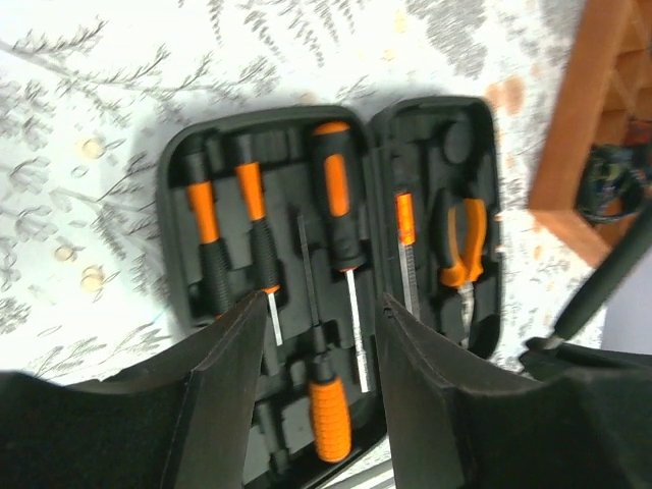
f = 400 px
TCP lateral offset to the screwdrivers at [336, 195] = right 0.01 m
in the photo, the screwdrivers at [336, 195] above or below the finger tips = above
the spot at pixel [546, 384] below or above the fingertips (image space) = below
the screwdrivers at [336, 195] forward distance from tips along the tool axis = 0.11 m
